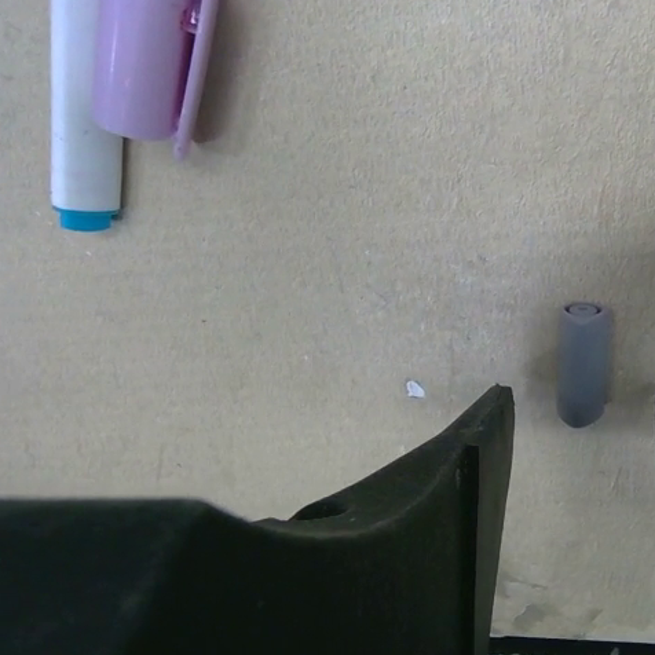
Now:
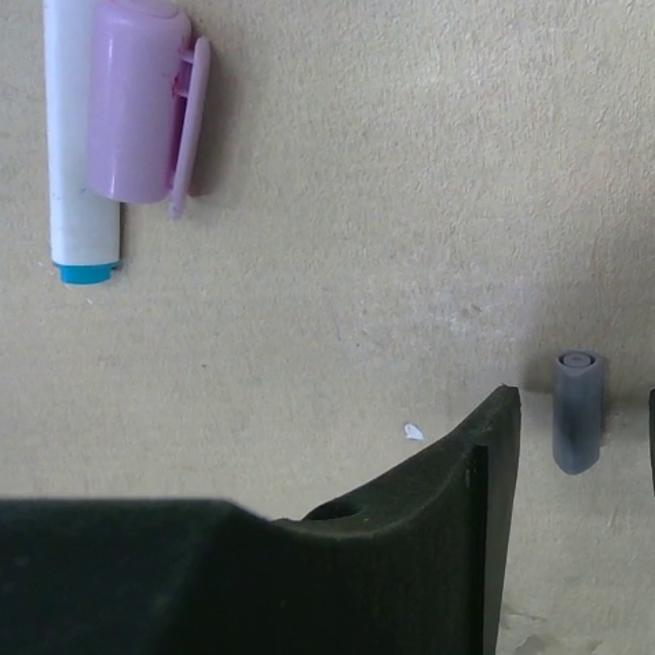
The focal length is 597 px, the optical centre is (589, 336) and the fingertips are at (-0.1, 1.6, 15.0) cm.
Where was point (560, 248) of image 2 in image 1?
[568, 195]
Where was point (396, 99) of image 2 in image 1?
[406, 41]
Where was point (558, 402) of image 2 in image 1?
[564, 353]
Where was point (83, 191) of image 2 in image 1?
[86, 134]
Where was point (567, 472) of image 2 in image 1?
[571, 426]
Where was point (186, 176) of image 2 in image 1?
[191, 120]
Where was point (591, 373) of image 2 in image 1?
[597, 323]
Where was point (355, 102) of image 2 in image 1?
[365, 44]
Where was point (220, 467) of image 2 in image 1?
[217, 428]
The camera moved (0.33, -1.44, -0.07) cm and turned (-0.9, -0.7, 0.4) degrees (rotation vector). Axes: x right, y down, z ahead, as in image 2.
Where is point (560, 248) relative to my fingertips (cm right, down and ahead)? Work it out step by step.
In image 1: (568, 195)
Lens distortion: small
Without the rotation = (568, 195) rotated by (0.9, 0.7, -0.4) degrees = (574, 185)
Shift in y = 185 - 248 = -63 px
Pixels from centre = 185 - 336 = -151 px
Depth = (focal length * move down - pixels from centre * move ahead) / shift = (597 * (-1.44) - (-151) * (-0.07)) / (-63) = (-859.68 - 10.57) / (-63) = -870.25 / (-63) = 13.8 cm
Right of the camera = (x - centre x) * depth / focal length = (560 - 589) * 13.8 / 597 = -0.7 cm
Down from the camera = (y - centre y) * depth / focal length = (248 - 336) * 13.8 / 597 = -2.0 cm
From the fingertips = (right, down, depth) - fingertips = (-0.7, -2.0, 13.8) - (-0.1, 1.6, 15.0) = (-0.6, -3.6, -1.2) cm
Is that point where the fingertips would close? no
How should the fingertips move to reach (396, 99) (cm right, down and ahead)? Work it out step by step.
In image 1: (406, 41)
Lens distortion: small
Without the rotation = (406, 41) rotated by (0.9, 0.7, -0.4) degrees = (410, 32)
Shift in y = 32 - 99 = -67 px
Pixels from centre = 32 - 336 = -304 px
Depth = (focal length * move down - pixels from centre * move ahead) / shift = (597 * (-1.44) - (-304) * (-0.07)) / (-67) = (-859.68 - 21.28) / (-67) = -880.96 / (-67) = 13.1 cm
Right of the camera = (x - centre x) * depth / focal length = (396 - 589) * 13.1 / 597 = -4.2 cm
Down from the camera = (y - centre y) * depth / focal length = (99 - 336) * 13.1 / 597 = -5.2 cm
From the fingertips = (right, down, depth) - fingertips = (-4.2, -5.2, 13.1) - (-0.1, 1.6, 15.0) = (-4.1, -6.8, -1.9) cm
Is that point where the fingertips would close? no
